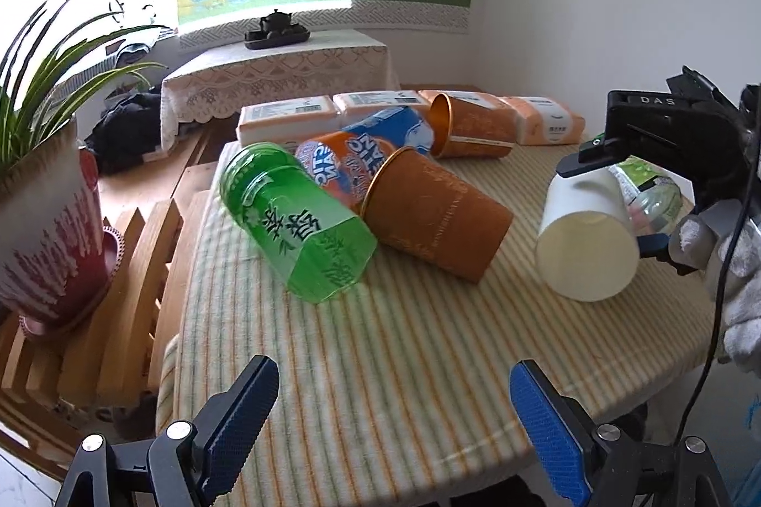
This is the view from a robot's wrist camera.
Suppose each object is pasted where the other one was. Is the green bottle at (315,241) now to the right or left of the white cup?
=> Right
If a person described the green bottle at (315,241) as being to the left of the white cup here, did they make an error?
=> No
